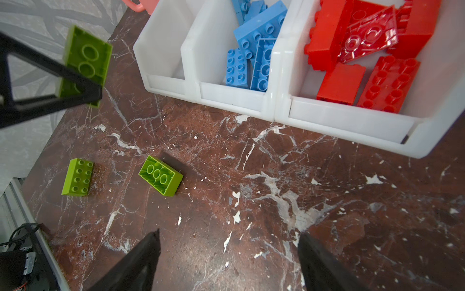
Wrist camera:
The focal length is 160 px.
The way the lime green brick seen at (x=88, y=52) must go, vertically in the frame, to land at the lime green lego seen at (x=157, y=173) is down.
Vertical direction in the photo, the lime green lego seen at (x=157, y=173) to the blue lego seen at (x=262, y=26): up.
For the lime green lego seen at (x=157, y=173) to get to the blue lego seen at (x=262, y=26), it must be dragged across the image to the right.
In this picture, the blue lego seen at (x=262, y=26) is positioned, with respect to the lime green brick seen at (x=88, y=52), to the right.
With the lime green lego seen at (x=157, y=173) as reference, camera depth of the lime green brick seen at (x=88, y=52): closer.
